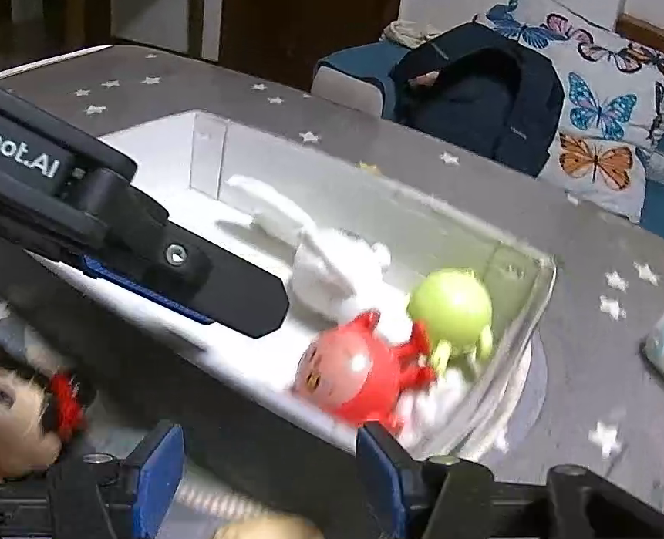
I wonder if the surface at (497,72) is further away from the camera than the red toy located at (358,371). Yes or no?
yes
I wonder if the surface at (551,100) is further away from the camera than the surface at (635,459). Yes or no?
yes
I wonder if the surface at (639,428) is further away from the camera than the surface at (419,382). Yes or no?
yes
